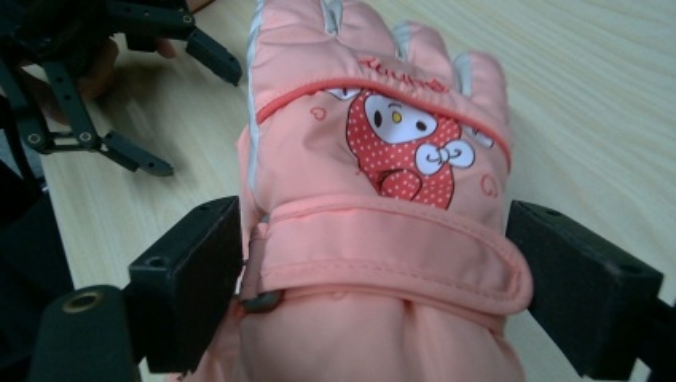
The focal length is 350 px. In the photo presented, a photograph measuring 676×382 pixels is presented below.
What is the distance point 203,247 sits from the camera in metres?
0.073

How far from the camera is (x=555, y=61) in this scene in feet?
0.662

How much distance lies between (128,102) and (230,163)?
0.121 metres

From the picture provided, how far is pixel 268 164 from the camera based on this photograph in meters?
0.091

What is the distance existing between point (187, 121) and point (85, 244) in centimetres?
10.6

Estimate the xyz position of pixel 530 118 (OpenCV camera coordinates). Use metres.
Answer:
(0.107, -0.041, 0.191)

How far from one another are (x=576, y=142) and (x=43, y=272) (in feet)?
1.318

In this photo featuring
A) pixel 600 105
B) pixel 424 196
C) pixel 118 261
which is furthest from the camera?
pixel 118 261

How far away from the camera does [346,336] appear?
0.223 ft

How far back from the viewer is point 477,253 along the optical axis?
0.263 feet

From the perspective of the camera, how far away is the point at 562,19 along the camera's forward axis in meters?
0.213

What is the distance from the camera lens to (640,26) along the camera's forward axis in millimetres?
199

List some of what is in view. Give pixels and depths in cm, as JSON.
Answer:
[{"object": "glove", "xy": [383, 231], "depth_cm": 7.6}]

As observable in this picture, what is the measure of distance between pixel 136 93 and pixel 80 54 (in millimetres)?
70

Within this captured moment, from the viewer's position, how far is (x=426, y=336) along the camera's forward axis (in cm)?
7.2

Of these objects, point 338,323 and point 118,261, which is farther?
point 118,261

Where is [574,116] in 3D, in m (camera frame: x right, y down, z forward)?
(0.129, -0.041, 0.185)

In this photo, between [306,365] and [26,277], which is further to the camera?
[26,277]
